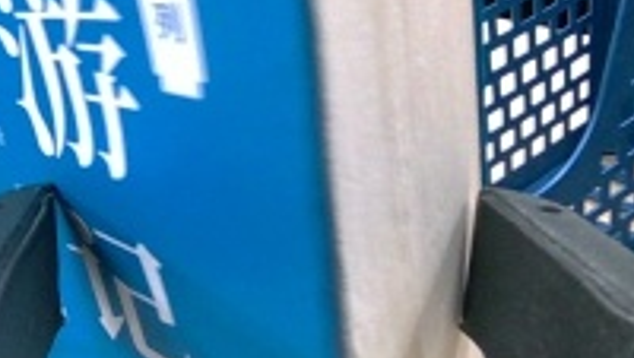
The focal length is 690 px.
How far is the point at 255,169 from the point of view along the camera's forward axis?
7.7cm

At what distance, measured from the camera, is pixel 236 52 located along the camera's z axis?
0.072m

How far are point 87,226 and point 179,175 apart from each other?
0.014 metres

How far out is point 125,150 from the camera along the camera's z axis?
0.089 m

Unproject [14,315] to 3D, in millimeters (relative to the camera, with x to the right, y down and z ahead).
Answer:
(-34, 15, 73)

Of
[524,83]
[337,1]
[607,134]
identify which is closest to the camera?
[337,1]

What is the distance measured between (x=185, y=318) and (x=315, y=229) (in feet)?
0.065

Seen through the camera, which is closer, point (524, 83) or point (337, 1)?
point (337, 1)

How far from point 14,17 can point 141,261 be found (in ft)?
0.127

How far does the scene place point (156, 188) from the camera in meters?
0.089

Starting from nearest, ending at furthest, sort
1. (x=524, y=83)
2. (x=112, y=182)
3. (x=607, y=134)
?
(x=112, y=182) < (x=607, y=134) < (x=524, y=83)

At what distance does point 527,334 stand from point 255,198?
37 mm

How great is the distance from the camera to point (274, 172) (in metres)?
0.076

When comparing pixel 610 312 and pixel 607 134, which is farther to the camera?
pixel 607 134

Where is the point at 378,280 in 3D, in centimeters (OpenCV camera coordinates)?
(0.7, 1.2, 8.5)

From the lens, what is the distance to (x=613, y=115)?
0.318 m

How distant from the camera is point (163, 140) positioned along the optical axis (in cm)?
8.4

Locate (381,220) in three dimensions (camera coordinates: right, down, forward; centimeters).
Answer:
(0.7, 0.5, 8.3)

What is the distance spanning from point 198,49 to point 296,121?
0.54 inches

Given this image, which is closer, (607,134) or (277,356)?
(277,356)

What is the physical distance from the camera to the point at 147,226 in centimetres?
9.4

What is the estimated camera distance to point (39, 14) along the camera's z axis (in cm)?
8.5
